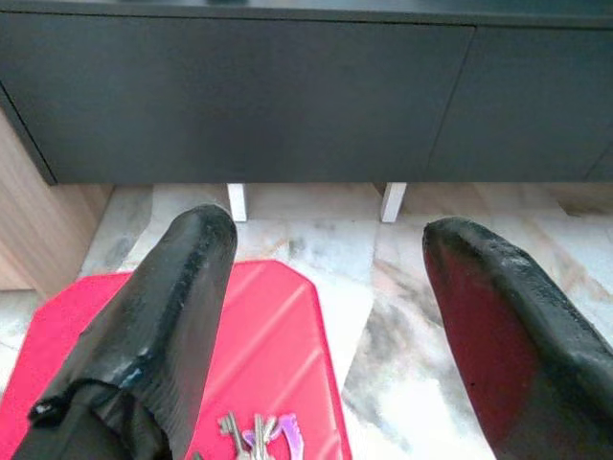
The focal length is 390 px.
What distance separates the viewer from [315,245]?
98.3 cm

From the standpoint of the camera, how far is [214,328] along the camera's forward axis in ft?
0.261

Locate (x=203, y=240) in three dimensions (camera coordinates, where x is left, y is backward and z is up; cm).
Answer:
(1.9, -7.8, -0.3)

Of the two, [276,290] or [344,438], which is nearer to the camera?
[344,438]

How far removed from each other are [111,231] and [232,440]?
33.75 inches

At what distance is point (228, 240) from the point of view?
0.091m

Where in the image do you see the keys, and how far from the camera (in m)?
(259,434), 0.270 m

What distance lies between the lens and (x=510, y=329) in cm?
6.4

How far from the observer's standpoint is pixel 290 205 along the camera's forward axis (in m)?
1.082

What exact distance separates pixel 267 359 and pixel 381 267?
0.661 m

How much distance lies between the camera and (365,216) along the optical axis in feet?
3.469

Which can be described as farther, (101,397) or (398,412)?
(398,412)

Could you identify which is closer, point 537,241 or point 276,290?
point 276,290

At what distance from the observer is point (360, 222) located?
104.0cm

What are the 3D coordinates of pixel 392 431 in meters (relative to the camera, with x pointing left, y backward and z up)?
(-0.171, -0.694, -0.380)

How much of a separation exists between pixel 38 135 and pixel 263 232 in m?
0.523

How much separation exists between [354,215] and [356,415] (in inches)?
20.39

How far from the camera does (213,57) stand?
61.5 cm
